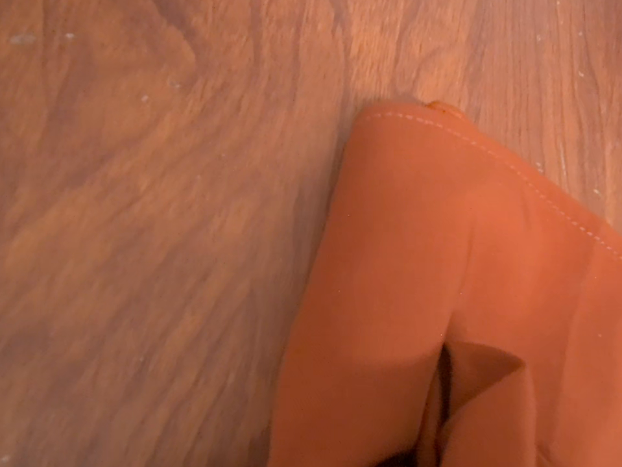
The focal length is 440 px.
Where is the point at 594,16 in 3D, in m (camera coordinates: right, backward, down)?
(0.140, -0.198, -0.102)

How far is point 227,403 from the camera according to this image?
11.7 centimetres

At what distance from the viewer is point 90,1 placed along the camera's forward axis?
0.476 ft

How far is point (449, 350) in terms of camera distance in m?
0.124

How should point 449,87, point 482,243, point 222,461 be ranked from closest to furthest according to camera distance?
point 222,461 < point 482,243 < point 449,87

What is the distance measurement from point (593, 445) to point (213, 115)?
6.07 inches

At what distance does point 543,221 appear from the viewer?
14.8 centimetres

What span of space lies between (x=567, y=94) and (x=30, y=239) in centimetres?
19.3

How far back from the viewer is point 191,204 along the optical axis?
0.433 feet

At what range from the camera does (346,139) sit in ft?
0.482

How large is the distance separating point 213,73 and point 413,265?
0.260 feet

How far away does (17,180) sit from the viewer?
0.415 feet

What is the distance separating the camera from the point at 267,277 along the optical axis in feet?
0.423

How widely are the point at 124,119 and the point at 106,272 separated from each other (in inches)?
1.54

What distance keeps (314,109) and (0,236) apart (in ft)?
0.277

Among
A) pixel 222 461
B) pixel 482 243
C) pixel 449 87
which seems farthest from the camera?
pixel 449 87

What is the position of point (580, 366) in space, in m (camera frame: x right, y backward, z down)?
(0.093, -0.131, 0.043)

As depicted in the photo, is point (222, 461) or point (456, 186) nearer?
point (222, 461)

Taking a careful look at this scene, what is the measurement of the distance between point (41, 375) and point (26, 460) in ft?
0.055

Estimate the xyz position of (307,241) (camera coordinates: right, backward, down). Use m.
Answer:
(0.000, -0.134, 0.003)

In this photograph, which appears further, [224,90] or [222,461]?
[224,90]

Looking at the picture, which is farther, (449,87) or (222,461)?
(449,87)

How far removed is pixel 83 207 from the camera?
12.7 centimetres
